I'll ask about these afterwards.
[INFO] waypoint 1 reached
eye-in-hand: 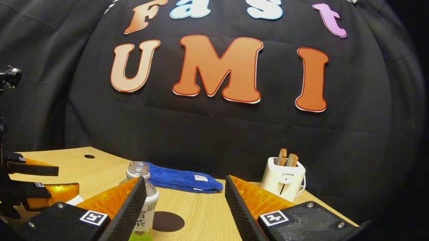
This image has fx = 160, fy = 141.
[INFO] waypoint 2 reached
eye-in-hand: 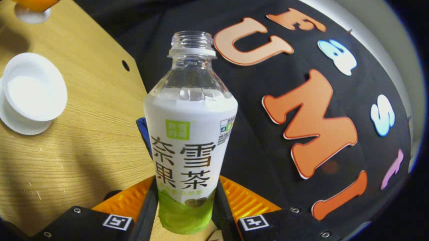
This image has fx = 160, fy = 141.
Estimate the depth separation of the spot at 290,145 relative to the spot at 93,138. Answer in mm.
roughly 256 mm

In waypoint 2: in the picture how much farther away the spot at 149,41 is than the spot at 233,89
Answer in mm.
roughly 125 mm

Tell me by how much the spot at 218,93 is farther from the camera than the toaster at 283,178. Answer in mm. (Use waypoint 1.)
roughly 235 mm

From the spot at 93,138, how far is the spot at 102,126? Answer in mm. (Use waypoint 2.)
roughly 53 mm

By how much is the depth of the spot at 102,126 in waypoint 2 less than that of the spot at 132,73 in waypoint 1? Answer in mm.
417 mm

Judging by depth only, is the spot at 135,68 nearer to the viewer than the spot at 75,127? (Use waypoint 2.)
no

